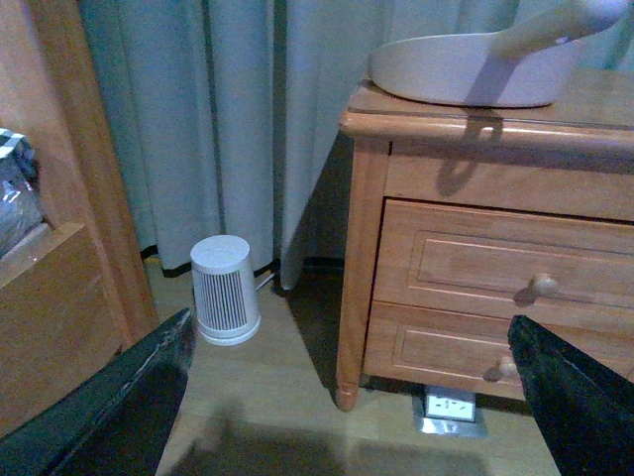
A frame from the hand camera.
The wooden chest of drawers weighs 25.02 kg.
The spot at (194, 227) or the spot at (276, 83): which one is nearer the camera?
The spot at (276, 83)

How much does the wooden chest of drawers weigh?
The wooden chest of drawers weighs 25.02 kg.

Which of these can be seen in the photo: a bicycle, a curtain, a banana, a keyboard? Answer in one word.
Curtain

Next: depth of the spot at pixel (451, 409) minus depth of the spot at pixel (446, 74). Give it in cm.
~26.4 centimetres

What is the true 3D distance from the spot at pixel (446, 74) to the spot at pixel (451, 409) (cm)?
~52.1 centimetres

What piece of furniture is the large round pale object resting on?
It is resting on top of the wooden chest of drawers.

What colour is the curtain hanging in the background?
The curtain is blue-grey.

